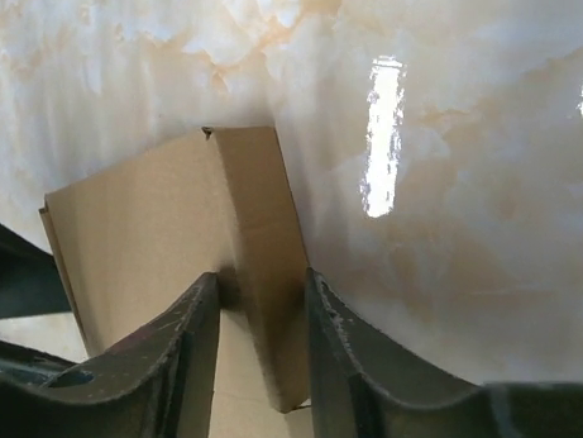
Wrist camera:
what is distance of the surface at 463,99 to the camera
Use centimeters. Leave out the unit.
11.3

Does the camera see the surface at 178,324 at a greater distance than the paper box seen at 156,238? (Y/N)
N.

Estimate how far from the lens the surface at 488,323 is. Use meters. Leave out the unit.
0.121

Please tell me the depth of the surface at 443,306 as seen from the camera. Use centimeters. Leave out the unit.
12.8

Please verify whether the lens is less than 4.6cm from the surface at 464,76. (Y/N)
N.

